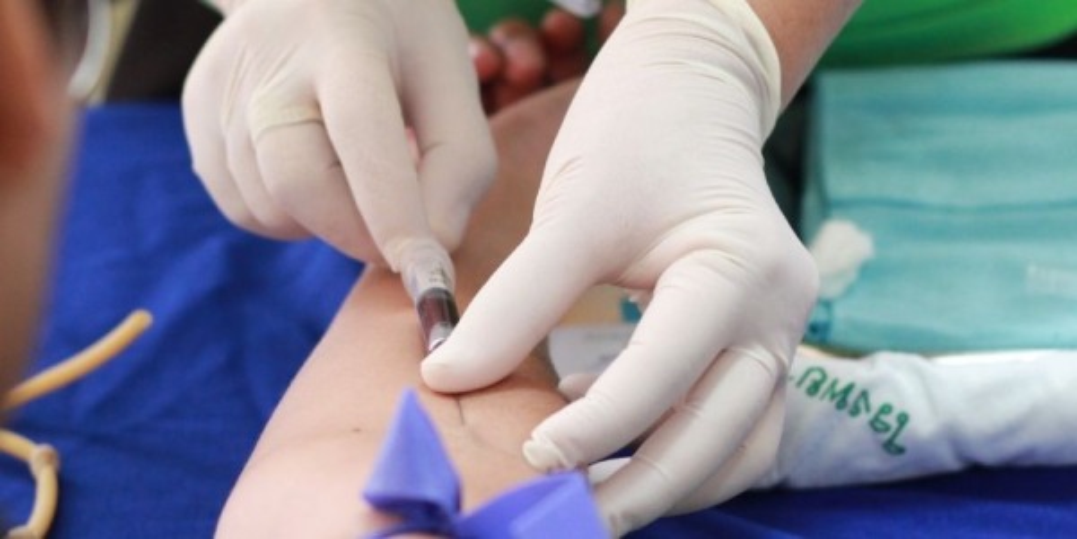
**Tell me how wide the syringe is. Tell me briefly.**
I'd put it at 1.5 cm.

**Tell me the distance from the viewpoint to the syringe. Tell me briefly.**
70.8 cm, roughly.

